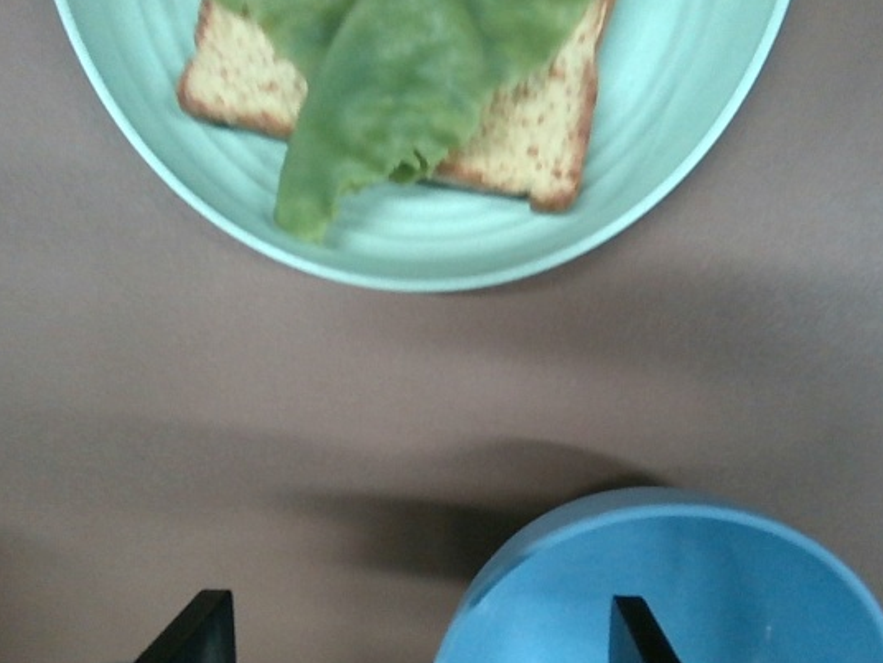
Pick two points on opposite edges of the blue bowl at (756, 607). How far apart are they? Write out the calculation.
Real size ≈ 12.1 cm
Edge pixels: (435, 660), (867, 589)
Apparent size = √((867 − 435)² + (660 − 589)²) = 438 px
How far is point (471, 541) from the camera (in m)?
0.23
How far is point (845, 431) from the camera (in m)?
0.22
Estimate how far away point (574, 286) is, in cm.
21.0
